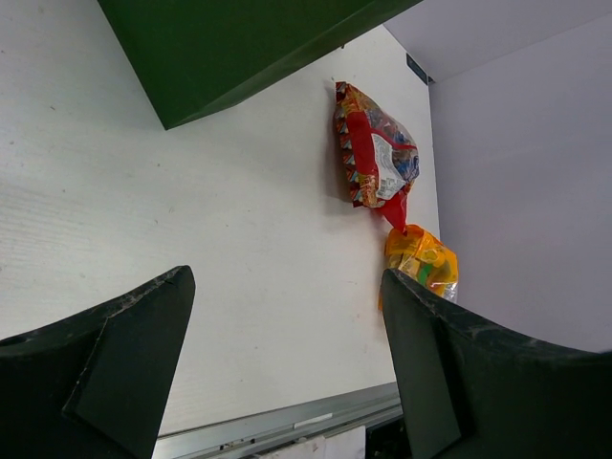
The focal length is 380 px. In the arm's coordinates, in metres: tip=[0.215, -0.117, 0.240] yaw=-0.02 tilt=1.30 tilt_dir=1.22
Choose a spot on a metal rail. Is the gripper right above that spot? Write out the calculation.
Metal rail: at (277, 426)
Spot straight below the gripper: (76, 302)
Gap right in the image ≈ 0.236 m
Gap up in the image ≈ -0.128 m
Image right, in the arm's axes = (cos(yaw), sin(yaw)) = (cos(-0.02), sin(-0.02)) = (1.000, -0.020)
Image up, in the arm's axes = (-sin(yaw), cos(yaw)) = (0.020, 1.000)
Move = gap right × image right + gap up × image up = 0.236 × (1.000, -0.020) + (-0.128) × (0.020, 1.000) = (0.233, -0.133) m
Target = tip + move = (0.215, -0.117) + (0.233, -0.133) = (0.448, -0.250) m
Distance to move = √(0.233² + (-0.133)²) = 0.268 m
Lined up (within 0.02 m)? 0.268 ≥ 0.02, so no
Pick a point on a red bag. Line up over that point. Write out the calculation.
Red bag: at (378, 158)
Spot straight below the gripper: (76, 302)
Gap right in the image ≈ 0.338 m
Gap up in the image ≈ 0.220 m
Image right, in the arm's axes = (cos(yaw), sin(yaw)) = (cos(-0.02), sin(-0.02)) = (1.000, -0.020)
Image up, in the arm's axes = (-sin(yaw), cos(yaw)) = (0.020, 1.000)
Move = gap right × image right + gap up × image up = 0.338 × (1.000, -0.020) + 0.220 × (0.020, 1.000) = (0.342, 0.213) m
Target = tip + move = (0.215, -0.117) + (0.342, 0.213) = (0.557, 0.096) m
Distance to move = √(0.342² + 0.213²) = 0.403 m
Lined up before the move (within 0.02 m)? 0.403 ≥ 0.02, so no
